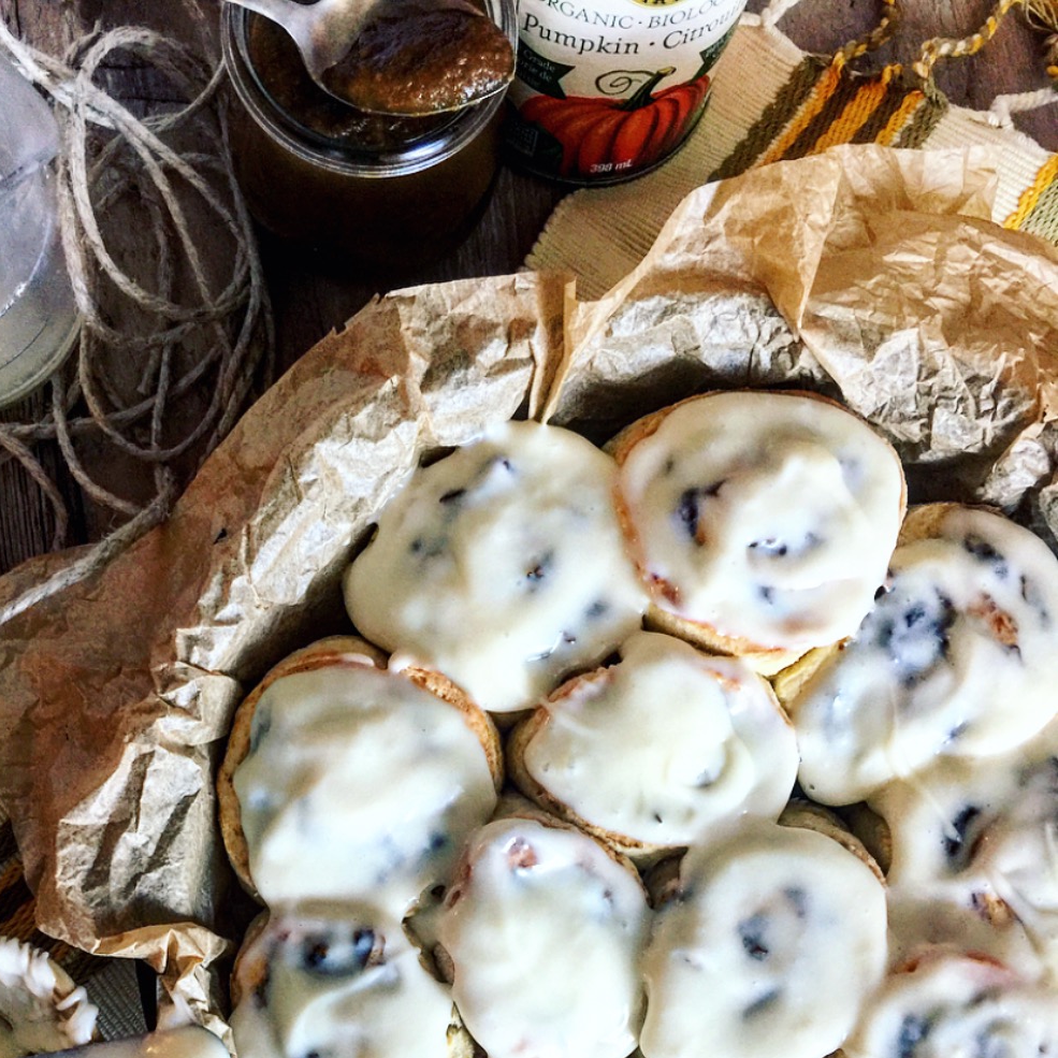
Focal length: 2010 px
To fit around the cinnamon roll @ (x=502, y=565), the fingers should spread 2.8 inches.
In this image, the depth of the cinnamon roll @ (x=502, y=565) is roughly 19.5 inches.
